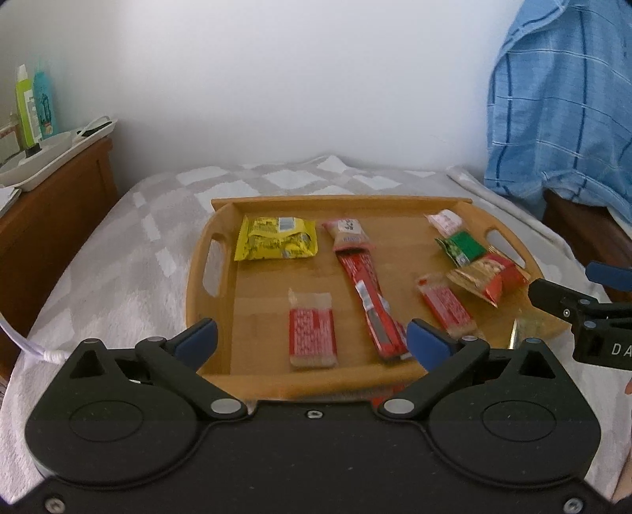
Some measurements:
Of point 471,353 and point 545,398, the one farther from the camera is point 471,353.
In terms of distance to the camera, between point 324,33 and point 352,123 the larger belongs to point 352,123.
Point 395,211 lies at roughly 0.39 meters from the camera.
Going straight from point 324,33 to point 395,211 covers 0.37 meters.
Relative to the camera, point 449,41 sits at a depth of 0.44 meters.
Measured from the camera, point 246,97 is 0.51 meters away.
